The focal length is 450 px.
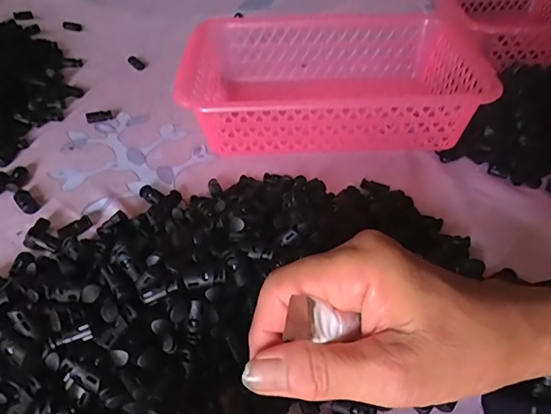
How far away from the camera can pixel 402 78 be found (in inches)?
22.43

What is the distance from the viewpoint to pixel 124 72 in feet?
1.94

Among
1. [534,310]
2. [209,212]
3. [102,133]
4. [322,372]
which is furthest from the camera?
[102,133]

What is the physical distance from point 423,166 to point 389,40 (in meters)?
0.18

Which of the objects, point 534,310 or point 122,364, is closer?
point 534,310

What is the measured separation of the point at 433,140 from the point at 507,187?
0.277ft

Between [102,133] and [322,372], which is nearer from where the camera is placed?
[322,372]

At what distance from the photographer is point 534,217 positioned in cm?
40.5

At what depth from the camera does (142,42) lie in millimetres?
650

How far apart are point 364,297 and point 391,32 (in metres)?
0.44

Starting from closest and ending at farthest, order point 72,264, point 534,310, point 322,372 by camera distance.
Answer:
1. point 322,372
2. point 534,310
3. point 72,264

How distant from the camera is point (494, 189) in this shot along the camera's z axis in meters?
0.44

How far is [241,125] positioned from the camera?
0.43m

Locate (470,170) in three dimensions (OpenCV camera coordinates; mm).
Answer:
(200, -38, 462)

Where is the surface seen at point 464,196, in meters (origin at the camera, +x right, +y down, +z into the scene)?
(0.182, -0.010, 0.434)

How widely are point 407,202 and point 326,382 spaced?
0.26 metres

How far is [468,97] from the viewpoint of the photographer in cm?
40.0

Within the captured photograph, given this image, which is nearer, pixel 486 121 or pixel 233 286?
pixel 233 286

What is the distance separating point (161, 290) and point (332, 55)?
39.3 cm

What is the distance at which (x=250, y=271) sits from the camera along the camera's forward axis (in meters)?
0.30

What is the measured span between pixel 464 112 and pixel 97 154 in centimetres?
35.9

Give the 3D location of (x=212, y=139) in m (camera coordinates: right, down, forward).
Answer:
(-0.062, -0.067, 0.450)

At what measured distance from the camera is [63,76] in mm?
572
